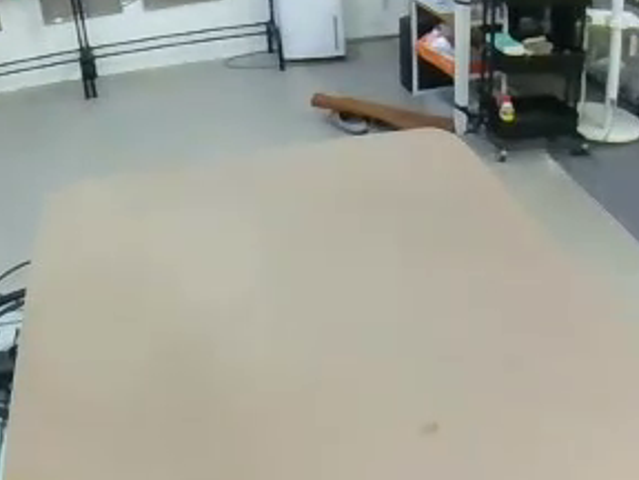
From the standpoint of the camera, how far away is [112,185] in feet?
3.51

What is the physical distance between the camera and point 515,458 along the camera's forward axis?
0.61 m

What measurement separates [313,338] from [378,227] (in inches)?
8.64

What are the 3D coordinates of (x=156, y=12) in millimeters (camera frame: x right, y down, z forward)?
(-833, -1217, 4112)

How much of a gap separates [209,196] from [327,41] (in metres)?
3.22

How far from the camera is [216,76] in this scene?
4029 millimetres

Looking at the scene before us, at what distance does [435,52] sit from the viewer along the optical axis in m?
3.36

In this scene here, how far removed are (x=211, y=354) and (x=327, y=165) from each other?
0.42 m

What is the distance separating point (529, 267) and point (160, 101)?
3.14 metres

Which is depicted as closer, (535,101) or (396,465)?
(396,465)

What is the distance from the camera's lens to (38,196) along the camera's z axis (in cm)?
296.9

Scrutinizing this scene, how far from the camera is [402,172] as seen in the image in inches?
41.58

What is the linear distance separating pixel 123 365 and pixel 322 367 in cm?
18.6

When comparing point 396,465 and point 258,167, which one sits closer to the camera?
point 396,465

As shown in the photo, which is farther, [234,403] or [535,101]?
[535,101]

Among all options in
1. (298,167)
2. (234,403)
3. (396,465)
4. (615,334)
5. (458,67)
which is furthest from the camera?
(458,67)

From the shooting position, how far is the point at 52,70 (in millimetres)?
4076

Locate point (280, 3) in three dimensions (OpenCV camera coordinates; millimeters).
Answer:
(-174, -1189, 3951)

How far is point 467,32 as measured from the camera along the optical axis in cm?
313.6

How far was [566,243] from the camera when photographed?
101.28 inches

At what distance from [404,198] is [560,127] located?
237.5cm

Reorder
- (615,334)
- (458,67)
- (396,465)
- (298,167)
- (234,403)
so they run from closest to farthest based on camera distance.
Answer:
(396,465), (234,403), (615,334), (298,167), (458,67)

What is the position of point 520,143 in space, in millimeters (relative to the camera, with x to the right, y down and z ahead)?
(826, -405, 3252)
